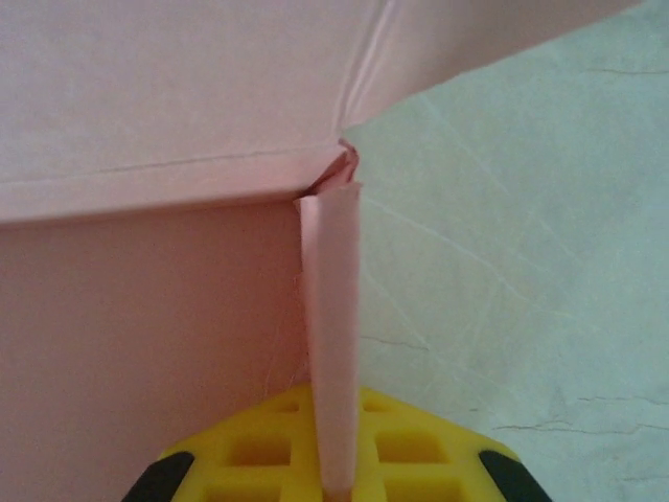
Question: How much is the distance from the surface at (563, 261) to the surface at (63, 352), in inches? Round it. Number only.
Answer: 5

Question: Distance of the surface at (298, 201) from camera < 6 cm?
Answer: no

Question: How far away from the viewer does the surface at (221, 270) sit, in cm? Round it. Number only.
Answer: 9

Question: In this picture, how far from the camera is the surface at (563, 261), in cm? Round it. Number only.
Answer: 11

